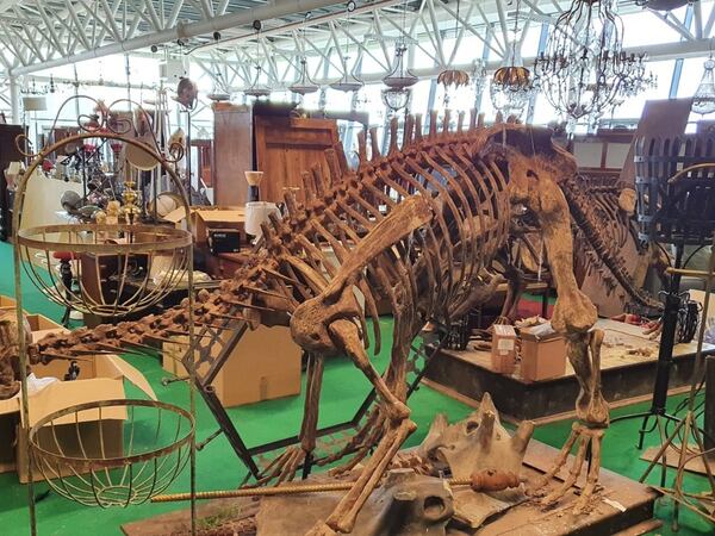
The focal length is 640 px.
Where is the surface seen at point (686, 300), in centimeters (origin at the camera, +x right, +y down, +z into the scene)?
(270, 27, 539)

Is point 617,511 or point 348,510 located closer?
point 348,510

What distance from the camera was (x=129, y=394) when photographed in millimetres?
4498

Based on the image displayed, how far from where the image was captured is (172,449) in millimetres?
1515

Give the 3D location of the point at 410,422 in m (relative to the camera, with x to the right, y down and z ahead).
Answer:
(0.19, 0.57, 2.38)

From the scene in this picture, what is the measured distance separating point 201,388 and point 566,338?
5.76 feet

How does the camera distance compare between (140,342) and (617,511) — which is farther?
(617,511)

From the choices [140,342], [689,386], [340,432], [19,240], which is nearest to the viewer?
[19,240]

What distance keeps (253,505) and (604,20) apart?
5.49 metres

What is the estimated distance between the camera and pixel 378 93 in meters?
17.4

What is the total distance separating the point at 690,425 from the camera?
306cm

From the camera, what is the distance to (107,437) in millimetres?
3521

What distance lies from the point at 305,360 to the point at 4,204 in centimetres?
796

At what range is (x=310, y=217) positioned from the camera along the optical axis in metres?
2.64

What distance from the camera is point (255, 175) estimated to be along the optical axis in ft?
18.5

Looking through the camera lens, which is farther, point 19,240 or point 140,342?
point 140,342

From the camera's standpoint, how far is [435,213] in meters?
2.72

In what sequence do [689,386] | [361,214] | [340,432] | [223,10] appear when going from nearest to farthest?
[361,214], [340,432], [689,386], [223,10]

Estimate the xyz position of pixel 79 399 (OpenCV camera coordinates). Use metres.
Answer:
(-1.45, 0.69, 3.26)

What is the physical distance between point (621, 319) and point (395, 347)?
433cm

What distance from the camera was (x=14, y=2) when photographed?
13.4 meters

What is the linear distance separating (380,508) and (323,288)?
0.91m

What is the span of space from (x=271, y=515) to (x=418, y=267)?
119 centimetres
